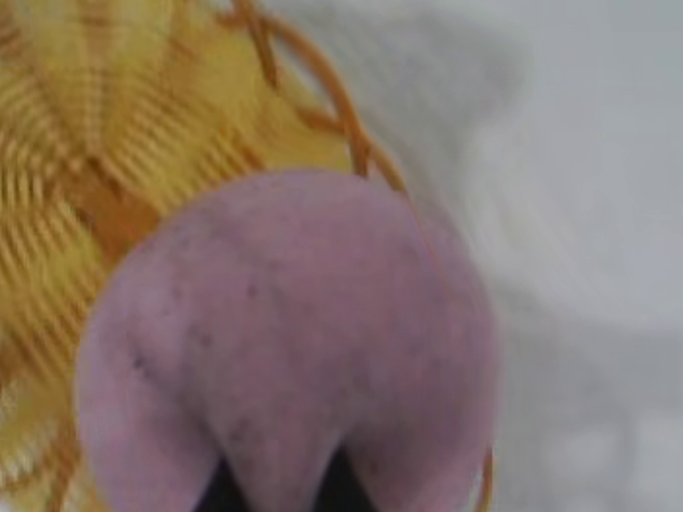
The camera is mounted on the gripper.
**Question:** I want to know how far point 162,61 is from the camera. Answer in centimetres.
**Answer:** 22.1

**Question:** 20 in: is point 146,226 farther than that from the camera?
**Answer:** No.

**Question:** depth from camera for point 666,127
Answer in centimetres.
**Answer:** 24.3

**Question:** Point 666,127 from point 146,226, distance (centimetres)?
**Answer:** 12.5

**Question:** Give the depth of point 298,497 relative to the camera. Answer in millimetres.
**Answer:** 106

